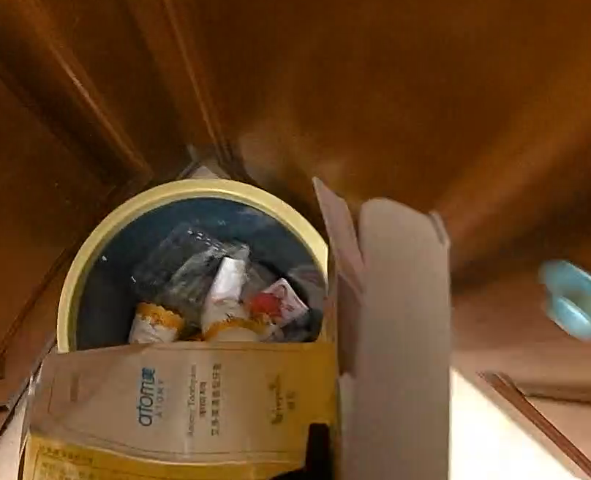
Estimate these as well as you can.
**Question:** Which sits closer to the camera, the spot at pixel column 411, row 71 or the spot at pixel column 412, row 358, in this frame?
**Answer:** The spot at pixel column 412, row 358

**Question:** Estimate depth: the spot at pixel column 183, row 17.
**Answer:** ~24.7 cm

**Question:** Give me the direct distance from the spot at pixel column 379, row 76 to the spot at pixel column 285, row 237.
**Answer:** ~22.6 cm

**Question:** Estimate the camera's range to the spot at pixel column 379, row 76.
**Answer:** ~17.0 cm

**Question:** Determine the additional camera distance of the spot at pixel column 10, row 181 over the spot at pixel column 584, row 313.
**Answer:** ~15.6 cm

**Question:** the camera and the spot at pixel column 285, row 237 less than 80 cm apart?
**Answer:** Yes

**Question:** Distance, the spot at pixel column 584, row 313 to the spot at pixel column 411, row 71?
**Answer:** ~11.6 cm

